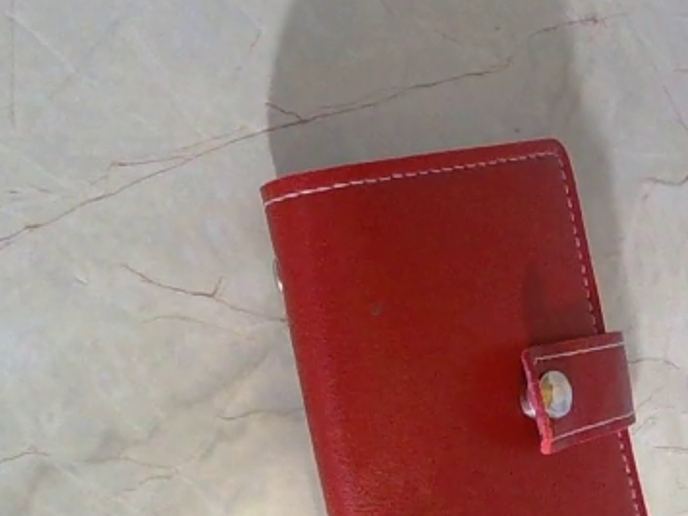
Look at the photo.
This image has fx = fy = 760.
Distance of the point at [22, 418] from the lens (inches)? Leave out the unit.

4.8

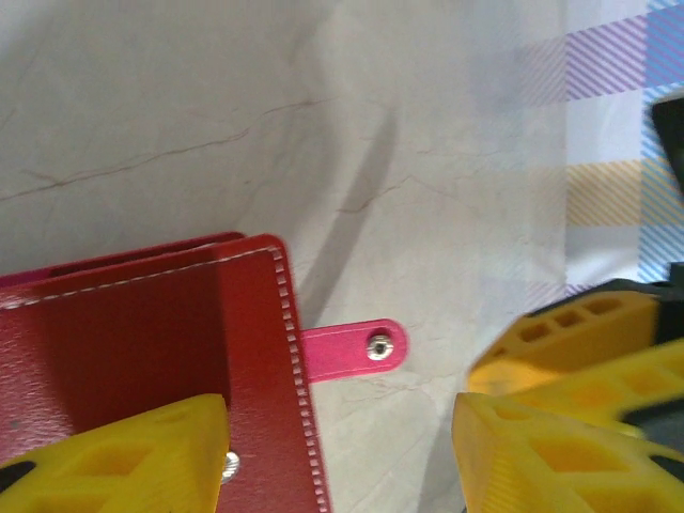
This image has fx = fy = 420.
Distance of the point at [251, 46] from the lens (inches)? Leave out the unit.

5.6

